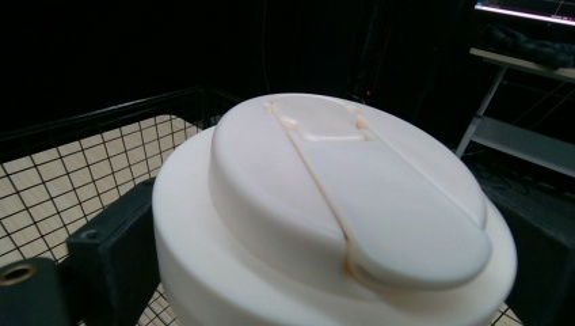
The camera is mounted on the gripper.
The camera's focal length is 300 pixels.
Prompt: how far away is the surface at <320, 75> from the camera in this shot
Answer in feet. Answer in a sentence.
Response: Looking through the camera, the surface at <320, 75> is about 4.8 feet away.

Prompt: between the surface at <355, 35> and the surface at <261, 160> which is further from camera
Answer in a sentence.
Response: Between the surface at <355, 35> and the surface at <261, 160>, the one lying at greater depth is the surface at <355, 35>.

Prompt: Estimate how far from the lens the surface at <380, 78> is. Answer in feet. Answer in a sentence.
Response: Judging by eye, the surface at <380, 78> is 5.7 feet from the camera.

